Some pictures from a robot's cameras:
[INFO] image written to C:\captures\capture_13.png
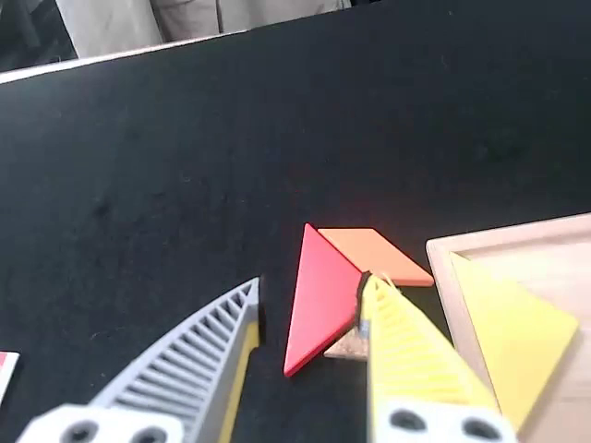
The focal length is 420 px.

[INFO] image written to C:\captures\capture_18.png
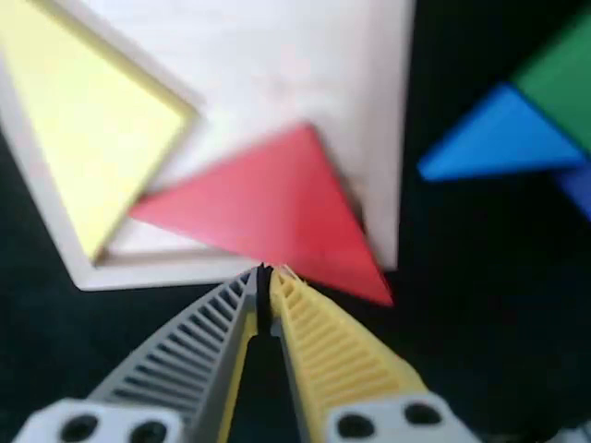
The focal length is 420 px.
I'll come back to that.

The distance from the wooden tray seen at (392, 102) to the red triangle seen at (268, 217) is 5.3 centimeters.
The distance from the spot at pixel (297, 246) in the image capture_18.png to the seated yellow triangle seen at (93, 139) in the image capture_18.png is 7.5 centimeters.
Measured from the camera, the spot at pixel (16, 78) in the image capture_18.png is 12.5 centimeters away.
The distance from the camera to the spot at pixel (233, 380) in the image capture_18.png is 9.9 centimeters.
